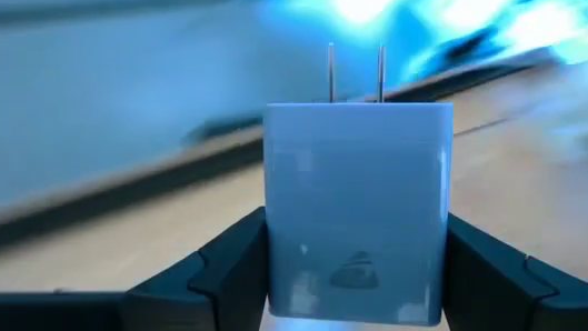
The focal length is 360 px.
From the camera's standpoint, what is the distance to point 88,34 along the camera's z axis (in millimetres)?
1422

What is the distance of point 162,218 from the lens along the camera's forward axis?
298mm

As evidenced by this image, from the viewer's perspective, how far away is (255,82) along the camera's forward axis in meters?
1.554

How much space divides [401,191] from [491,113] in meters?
0.498

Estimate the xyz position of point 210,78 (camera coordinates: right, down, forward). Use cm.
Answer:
(-34.4, -36.2, 150.7)

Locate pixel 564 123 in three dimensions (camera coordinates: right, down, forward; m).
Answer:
(0.364, -0.056, 0.459)

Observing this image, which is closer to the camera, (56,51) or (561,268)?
(561,268)

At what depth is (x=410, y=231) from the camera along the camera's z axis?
0.288 ft

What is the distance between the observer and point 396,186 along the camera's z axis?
88 mm

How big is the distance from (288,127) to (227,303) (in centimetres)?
4.4

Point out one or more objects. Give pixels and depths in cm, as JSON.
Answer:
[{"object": "pale blue plug block", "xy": [357, 180], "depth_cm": 9.0}]

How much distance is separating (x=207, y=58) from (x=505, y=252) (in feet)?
5.287

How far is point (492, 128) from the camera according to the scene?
0.488 metres

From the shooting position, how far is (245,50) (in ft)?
5.363

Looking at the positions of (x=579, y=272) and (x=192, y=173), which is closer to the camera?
(x=192, y=173)

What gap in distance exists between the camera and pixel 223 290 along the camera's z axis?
0.214ft

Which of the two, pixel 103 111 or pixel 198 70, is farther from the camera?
pixel 198 70

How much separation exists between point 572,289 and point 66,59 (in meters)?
1.630
